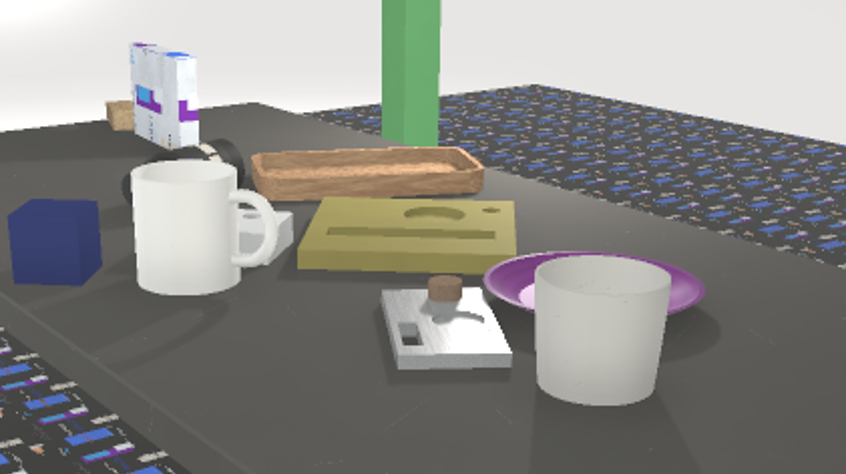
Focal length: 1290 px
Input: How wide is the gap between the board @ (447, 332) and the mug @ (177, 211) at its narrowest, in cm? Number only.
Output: 8.7
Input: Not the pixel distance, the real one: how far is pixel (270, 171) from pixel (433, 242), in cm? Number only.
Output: 33.1
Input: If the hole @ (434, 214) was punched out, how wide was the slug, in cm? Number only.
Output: 5.4
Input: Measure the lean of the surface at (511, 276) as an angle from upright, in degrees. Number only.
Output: 61
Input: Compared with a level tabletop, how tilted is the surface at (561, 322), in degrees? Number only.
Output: 86
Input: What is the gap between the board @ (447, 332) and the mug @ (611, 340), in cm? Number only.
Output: 1.9
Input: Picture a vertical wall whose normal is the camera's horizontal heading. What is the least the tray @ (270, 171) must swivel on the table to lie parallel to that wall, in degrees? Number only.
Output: 13
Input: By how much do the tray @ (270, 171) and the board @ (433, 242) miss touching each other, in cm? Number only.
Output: 5.4
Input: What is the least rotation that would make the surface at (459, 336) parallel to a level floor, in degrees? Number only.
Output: 3
